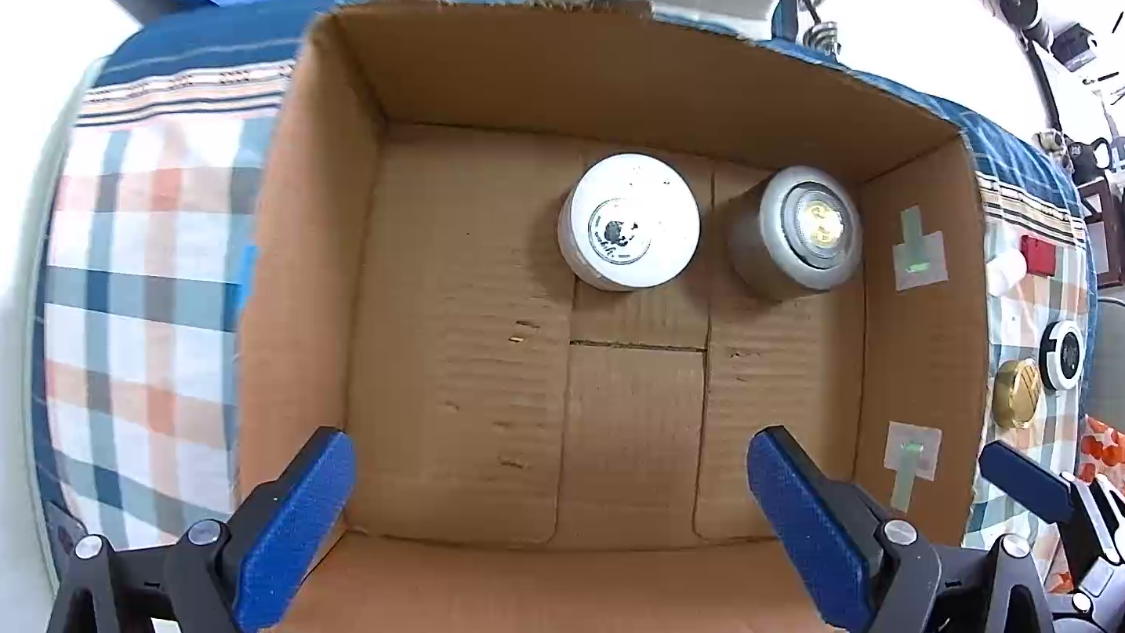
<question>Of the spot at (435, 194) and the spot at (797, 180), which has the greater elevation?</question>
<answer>The spot at (797, 180)</answer>
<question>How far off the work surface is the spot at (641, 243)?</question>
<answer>About 3.5 cm</answer>
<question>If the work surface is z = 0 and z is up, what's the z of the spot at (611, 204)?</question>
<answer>About 3.7 cm</answer>
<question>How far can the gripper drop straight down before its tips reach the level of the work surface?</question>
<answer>About 12.3 cm</answer>
